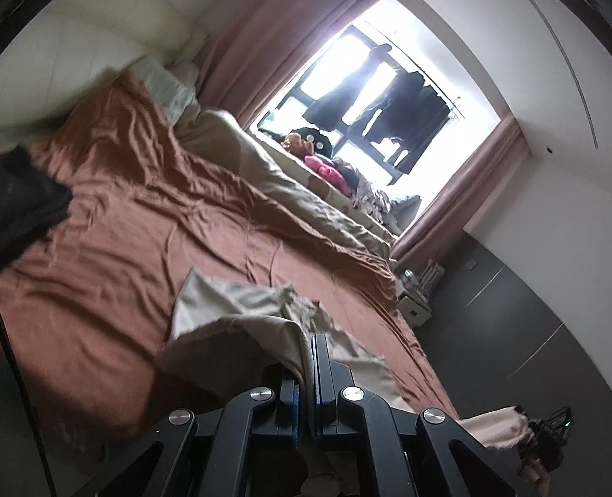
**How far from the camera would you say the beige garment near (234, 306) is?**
0.515 meters

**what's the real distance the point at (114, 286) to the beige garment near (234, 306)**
0.245 meters

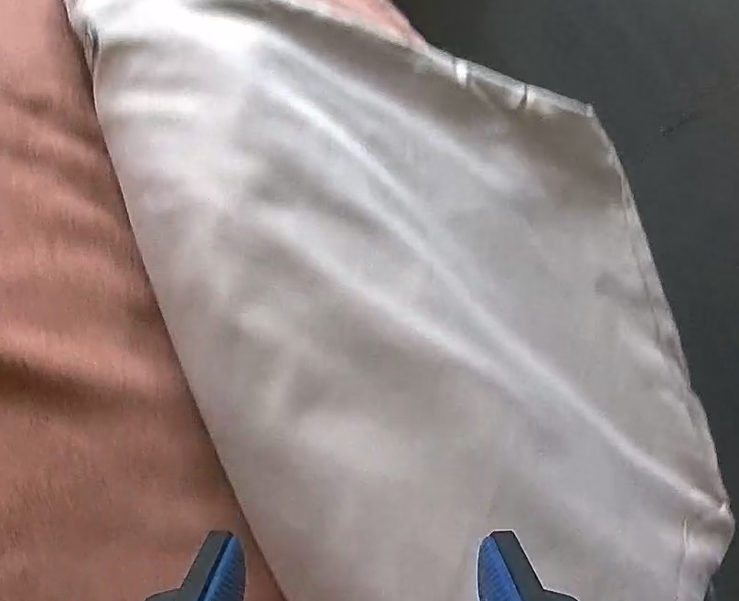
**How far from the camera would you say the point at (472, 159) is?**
0.279 meters

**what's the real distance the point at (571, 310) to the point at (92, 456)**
0.228 meters

